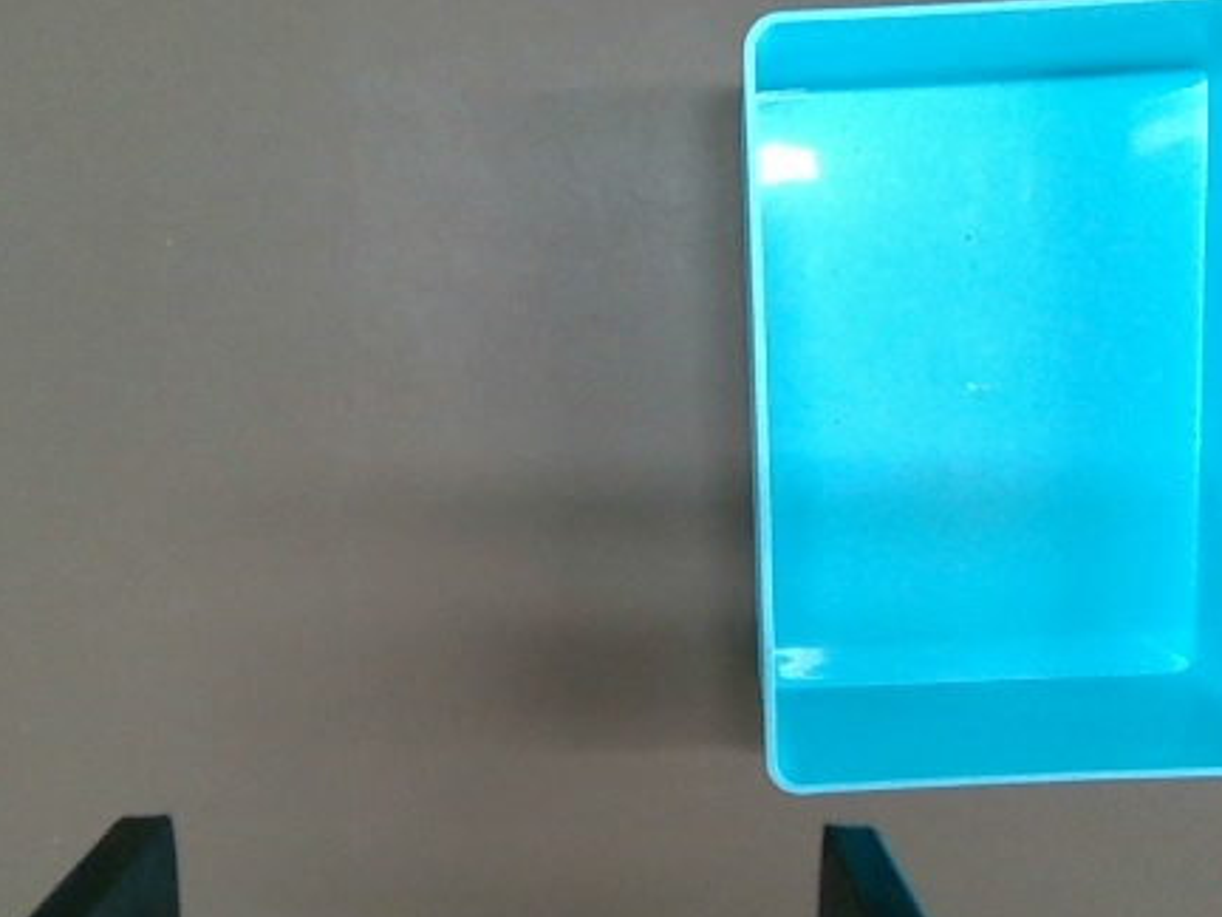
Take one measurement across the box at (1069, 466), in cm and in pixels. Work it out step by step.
Physical size ≈ 31.9 cm
Opposite edges: (1056, 0), (1079, 780)
Apparent size = √((1079 - 1056)² + (780 - 0)²) = 780 px
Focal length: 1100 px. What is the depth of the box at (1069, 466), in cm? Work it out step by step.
Depth = focal length × physical size / apparent size = 1100 × 31.9 / 780 = 45.0 cm
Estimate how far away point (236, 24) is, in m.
0.530
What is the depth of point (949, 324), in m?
0.533
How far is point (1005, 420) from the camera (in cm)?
53.8
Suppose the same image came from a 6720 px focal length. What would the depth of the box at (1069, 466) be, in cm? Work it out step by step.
Depth = focal length × physical size / apparent size = 6720 × 31.9 / 780 = 274.8 cm
